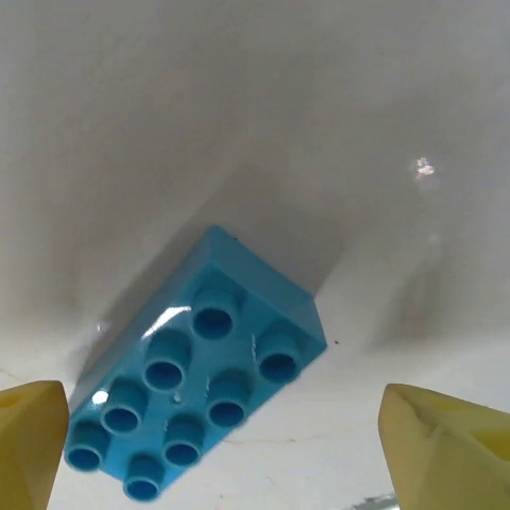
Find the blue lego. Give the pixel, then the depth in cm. (199, 388), 9cm
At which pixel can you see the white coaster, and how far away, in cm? I can't spot any white coaster.
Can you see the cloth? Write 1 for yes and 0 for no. 0
